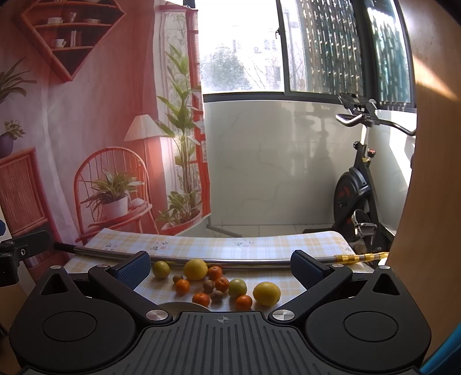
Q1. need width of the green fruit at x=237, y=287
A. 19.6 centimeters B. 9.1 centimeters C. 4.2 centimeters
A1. C

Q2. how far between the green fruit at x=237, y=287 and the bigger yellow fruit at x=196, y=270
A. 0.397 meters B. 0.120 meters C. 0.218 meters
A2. B

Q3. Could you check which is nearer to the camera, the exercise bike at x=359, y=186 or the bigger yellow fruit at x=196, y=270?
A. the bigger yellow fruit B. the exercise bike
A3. A

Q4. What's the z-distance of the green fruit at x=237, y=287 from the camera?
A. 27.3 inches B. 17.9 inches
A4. B

